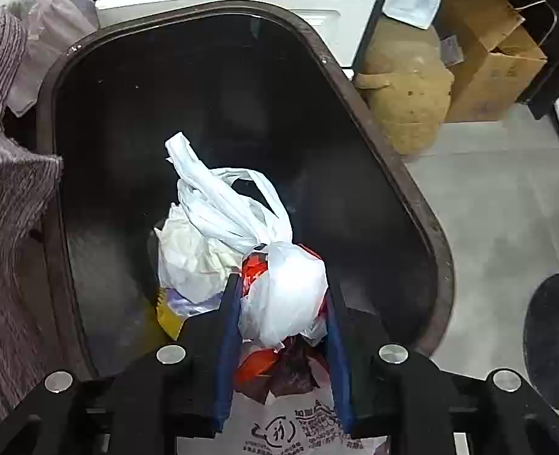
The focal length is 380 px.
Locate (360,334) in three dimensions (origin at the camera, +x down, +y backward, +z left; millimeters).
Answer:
(28, -94, -21)

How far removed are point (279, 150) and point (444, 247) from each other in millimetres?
212

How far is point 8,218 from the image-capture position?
14.2 centimetres

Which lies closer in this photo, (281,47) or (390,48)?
(281,47)

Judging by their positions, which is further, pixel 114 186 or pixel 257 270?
pixel 114 186

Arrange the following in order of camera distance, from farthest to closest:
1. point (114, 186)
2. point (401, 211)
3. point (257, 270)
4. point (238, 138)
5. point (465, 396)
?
point (238, 138)
point (114, 186)
point (401, 211)
point (257, 270)
point (465, 396)

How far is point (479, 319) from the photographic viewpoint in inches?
29.17

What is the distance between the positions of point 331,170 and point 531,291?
800mm

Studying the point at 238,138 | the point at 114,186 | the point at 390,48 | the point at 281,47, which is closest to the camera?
the point at 281,47

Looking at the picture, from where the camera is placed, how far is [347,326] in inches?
3.81

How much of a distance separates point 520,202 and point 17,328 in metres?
1.074

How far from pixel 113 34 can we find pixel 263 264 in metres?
0.233

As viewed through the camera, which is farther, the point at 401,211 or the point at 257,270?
the point at 401,211

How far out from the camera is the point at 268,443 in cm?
10.5

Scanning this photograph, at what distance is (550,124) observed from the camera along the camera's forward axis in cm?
101.9

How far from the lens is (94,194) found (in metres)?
0.279

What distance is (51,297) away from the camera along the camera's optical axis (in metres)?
0.164

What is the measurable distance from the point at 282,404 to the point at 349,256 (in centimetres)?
19.6

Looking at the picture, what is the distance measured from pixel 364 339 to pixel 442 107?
2.594ft

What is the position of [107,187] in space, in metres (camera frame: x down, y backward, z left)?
(-0.034, -0.326, 0.161)

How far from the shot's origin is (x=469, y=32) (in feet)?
2.365

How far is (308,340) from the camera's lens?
0.118 m

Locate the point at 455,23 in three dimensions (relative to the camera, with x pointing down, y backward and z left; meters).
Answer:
(-0.488, -0.751, -0.436)
